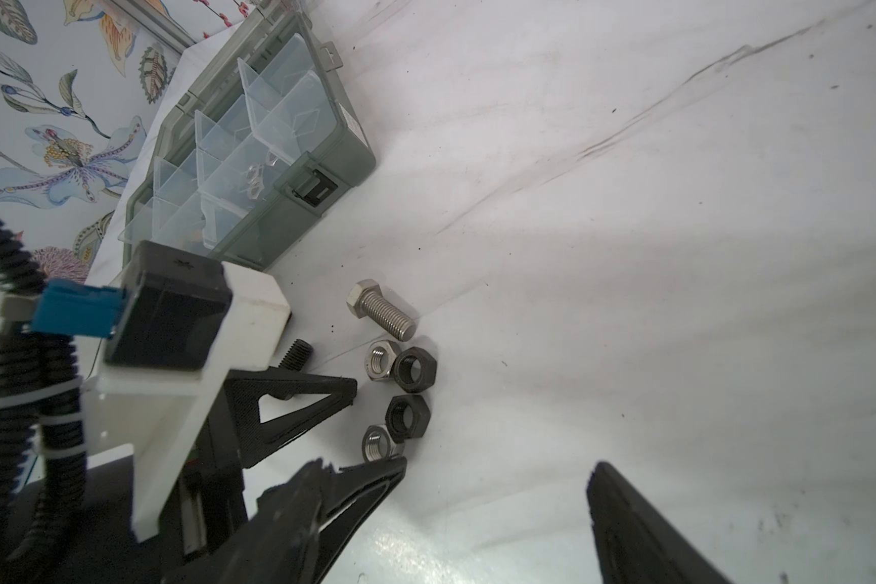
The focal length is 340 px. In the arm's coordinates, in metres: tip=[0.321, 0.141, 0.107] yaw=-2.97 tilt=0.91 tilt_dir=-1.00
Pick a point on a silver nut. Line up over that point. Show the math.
Silver nut: at (383, 350)
Spot straight below the gripper: (534, 451)
Gap right in the picture ≈ -0.096 m
Gap up in the picture ≈ 0.055 m
Picture right, in the arm's axes = (cos(yaw), sin(yaw)) = (cos(-2.97), sin(-2.97)) = (-0.985, -0.171)
Picture up, in the arm's axes = (-sin(yaw), cos(yaw)) = (0.171, -0.985)
Move = gap right · picture right + gap up · picture up = -0.096 · (-0.985, -0.171) + 0.055 · (0.171, -0.985) = (0.104, -0.038) m
Goal = tip + move = (0.321, 0.141) + (0.104, -0.038) = (0.425, 0.103) m
Length of the move = √(0.104² + (-0.038)²) = 0.111 m
Lined up already (within 0.02 m)? 0.111 ≥ 0.02, so no
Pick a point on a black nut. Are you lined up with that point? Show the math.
Black nut: at (403, 403)
Spot straight below the gripper: (534, 451)
Gap right in the picture ≈ -0.075 m
Gap up in the picture ≈ 0.023 m
Picture right, in the arm's axes = (cos(yaw), sin(yaw)) = (cos(-2.97), sin(-2.97)) = (-0.985, -0.171)
Picture up, in the arm's axes = (-sin(yaw), cos(yaw)) = (0.171, -0.985)
Move = gap right · picture right + gap up · picture up = -0.075 · (-0.985, -0.171) + 0.023 · (0.171, -0.985) = (0.078, -0.010) m
Goal = tip + move = (0.321, 0.141) + (0.078, -0.010) = (0.399, 0.131) m
Length of the move = √(0.078² + (-0.010)²) = 0.079 m
Lined up (within 0.02 m)? 0.079 ≥ 0.02, so no
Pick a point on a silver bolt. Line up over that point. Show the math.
Silver bolt: at (366, 302)
Spot straight below the gripper: (534, 451)
Gap right in the picture ≈ -0.102 m
Gap up in the picture ≈ 0.085 m
Picture right, in the arm's axes = (cos(yaw), sin(yaw)) = (cos(-2.97), sin(-2.97)) = (-0.985, -0.171)
Picture up, in the arm's axes = (-sin(yaw), cos(yaw)) = (0.171, -0.985)
Move = gap right · picture right + gap up · picture up = -0.102 · (-0.985, -0.171) + 0.085 · (0.171, -0.985) = (0.115, -0.066) m
Goal = tip + move = (0.321, 0.141) + (0.115, -0.066) = (0.436, 0.075) m
Length of the move = √(0.115² + (-0.066)²) = 0.133 m
Lined up already (within 0.02 m)? 0.133 ≥ 0.02, so no
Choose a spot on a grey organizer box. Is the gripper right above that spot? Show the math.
Grey organizer box: at (262, 152)
Spot straight below the gripper: (534, 451)
Gap right in the picture ≈ -0.209 m
Gap up in the picture ≈ 0.221 m
Picture right, in the arm's axes = (cos(yaw), sin(yaw)) = (cos(-2.97), sin(-2.97)) = (-0.985, -0.171)
Picture up, in the arm's axes = (-sin(yaw), cos(yaw)) = (0.171, -0.985)
Move = gap right · picture right + gap up · picture up = -0.209 · (-0.985, -0.171) + 0.221 · (0.171, -0.985) = (0.244, -0.182) m
Goal = tip + move = (0.321, 0.141) + (0.244, -0.182) = (0.565, -0.041) m
Length of the move = √(0.244² + (-0.182)²) = 0.304 m
Lined up (within 0.02 m)? 0.304 ≥ 0.02, so no
